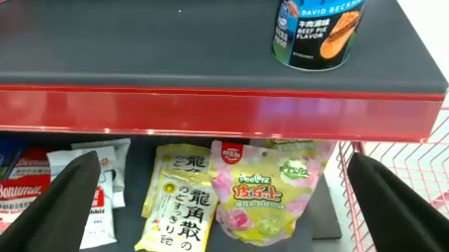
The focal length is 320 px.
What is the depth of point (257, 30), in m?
0.306
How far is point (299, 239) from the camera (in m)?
0.663
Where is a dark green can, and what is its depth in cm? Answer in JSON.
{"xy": [317, 31], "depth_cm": 23.8}
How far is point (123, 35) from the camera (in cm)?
30.8
